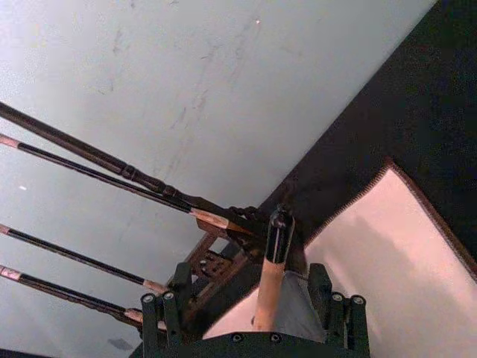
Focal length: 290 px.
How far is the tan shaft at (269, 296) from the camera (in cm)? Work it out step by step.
True size ≈ 1.3 cm
Edges: (259, 294), (279, 298)
Size in pixels = √((279 - 259)² + (298 - 294)²) = 20 px
Distance from the camera = focal length × true size / size in pixels = 290 × 1.3 / 20 = 18.9 cm
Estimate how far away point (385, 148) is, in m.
0.28
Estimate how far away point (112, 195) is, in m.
0.50
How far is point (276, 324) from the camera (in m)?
0.23
